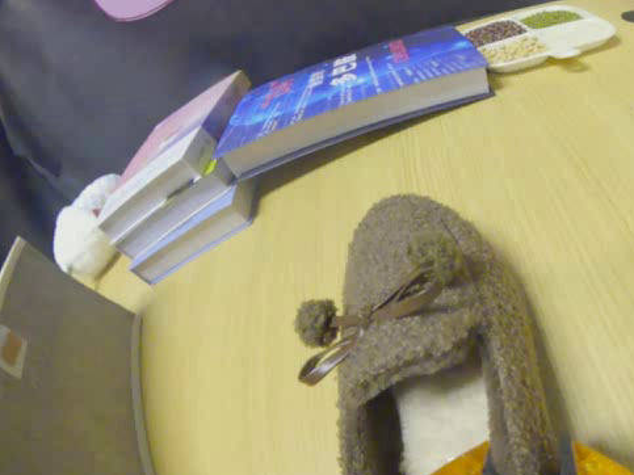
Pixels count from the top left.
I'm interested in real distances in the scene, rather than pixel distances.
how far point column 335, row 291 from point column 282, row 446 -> 12.6cm
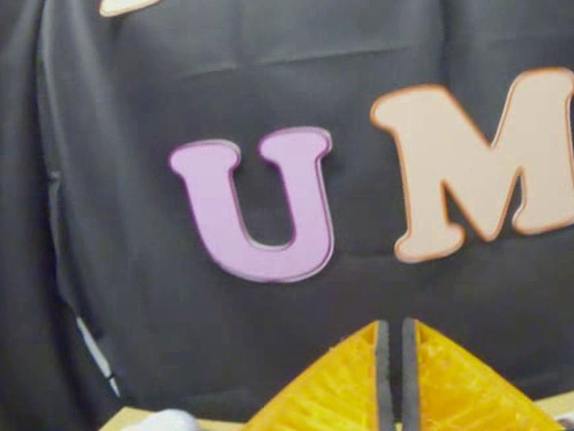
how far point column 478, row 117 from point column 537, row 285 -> 37.2cm
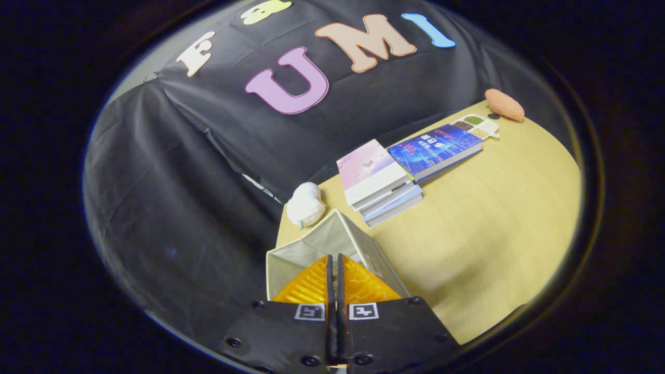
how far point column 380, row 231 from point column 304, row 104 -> 62.8cm
